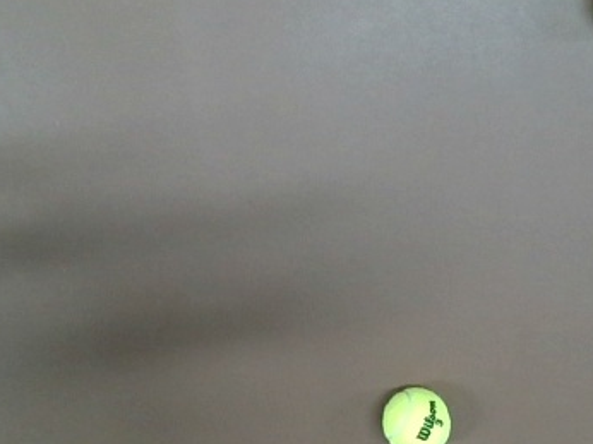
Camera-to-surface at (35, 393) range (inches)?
The depth is 28.4 inches.
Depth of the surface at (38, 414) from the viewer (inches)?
About 28.6 inches from the camera.
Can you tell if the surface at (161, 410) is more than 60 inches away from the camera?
No
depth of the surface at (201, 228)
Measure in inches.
Close to 26.4 inches.
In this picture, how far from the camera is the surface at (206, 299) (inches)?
Roughly 27.0 inches.
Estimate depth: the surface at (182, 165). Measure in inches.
It's 25.9 inches away.
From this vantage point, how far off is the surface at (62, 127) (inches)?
Somewhere near 26.0 inches.
